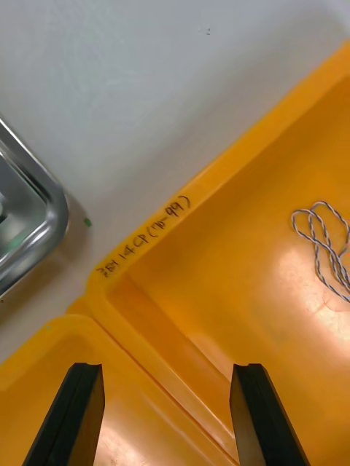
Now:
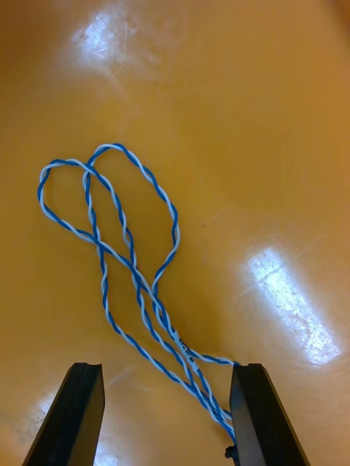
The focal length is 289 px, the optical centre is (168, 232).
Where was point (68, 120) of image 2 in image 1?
[302, 194]
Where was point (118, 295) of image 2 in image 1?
[324, 267]
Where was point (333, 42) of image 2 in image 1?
out of view
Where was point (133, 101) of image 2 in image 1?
[329, 183]
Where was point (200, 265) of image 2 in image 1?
out of view
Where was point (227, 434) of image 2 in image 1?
out of view
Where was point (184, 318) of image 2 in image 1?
out of view
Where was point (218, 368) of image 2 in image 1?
out of view
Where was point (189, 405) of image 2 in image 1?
out of view
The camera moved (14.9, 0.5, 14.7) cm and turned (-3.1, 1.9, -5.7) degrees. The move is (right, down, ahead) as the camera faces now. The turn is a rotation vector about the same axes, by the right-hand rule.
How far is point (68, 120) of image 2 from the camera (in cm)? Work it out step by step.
Same point in image 1: (302, 194)
Lens distortion: small
Without the rotation = (302, 194) rotated by (3.1, -1.9, 5.7) degrees = (295, 192)
Shift in x = 295 - 68 = 227 px
Pixels from centre = 295 - 168 = 127 px
Depth = (focal length * move right - pixels from centre * move ahead) / shift = (289 * 14.9 - 127 * 14.7) / 227 = (4306.1 - 1866.9) / 227 = 2439.2 / 227 = 10.7 cm
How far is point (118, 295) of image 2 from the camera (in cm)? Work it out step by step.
Same point in image 1: (324, 267)
Lens distortion: small
Without the rotation = (324, 267) rotated by (3.1, -1.9, 5.7) degrees = (308, 265)
Shift in x = 308 - 118 = 190 px
Pixels from centre = 308 - 168 = 140 px
Depth = (focal length * move right - pixels from centre * move ahead) / shift = (289 * 14.9 - 140 * 14.7) / 190 = (4306.1 - 2058) / 190 = 2248.1 / 190 = 11.8 cm
